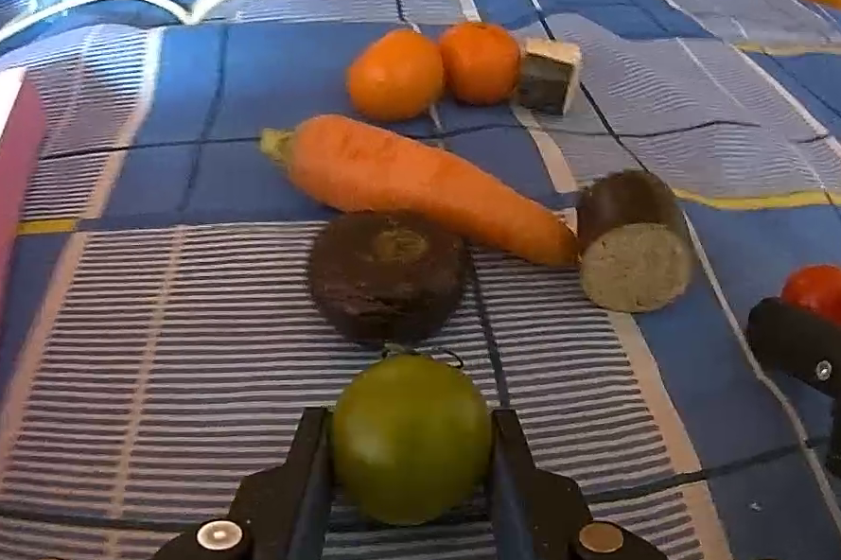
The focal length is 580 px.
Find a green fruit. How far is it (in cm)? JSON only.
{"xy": [409, 422], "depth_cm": 10.4}
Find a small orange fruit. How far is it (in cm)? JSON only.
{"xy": [398, 76], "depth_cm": 21.8}
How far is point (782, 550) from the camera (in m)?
0.103
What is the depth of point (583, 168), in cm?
21.1
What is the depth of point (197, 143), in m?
0.218
